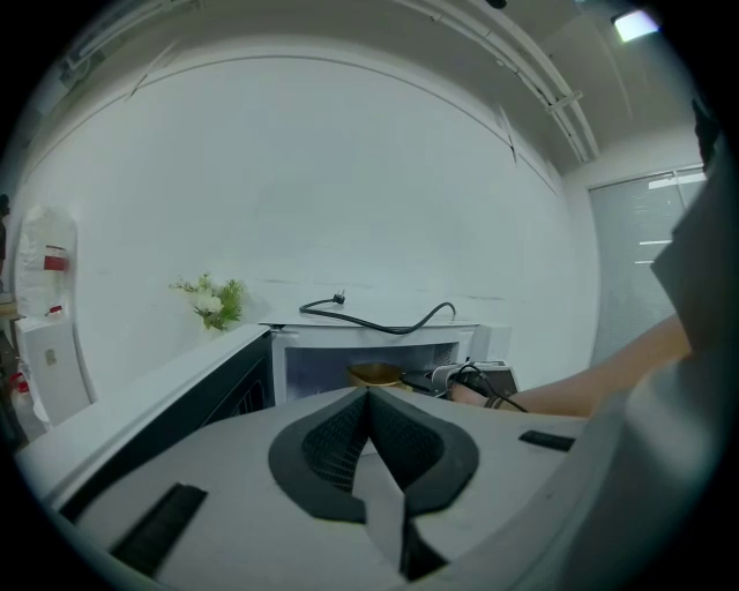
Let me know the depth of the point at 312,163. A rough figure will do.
20 in
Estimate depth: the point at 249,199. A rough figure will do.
18 in
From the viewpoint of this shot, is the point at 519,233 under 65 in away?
yes
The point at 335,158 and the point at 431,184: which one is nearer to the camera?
the point at 335,158
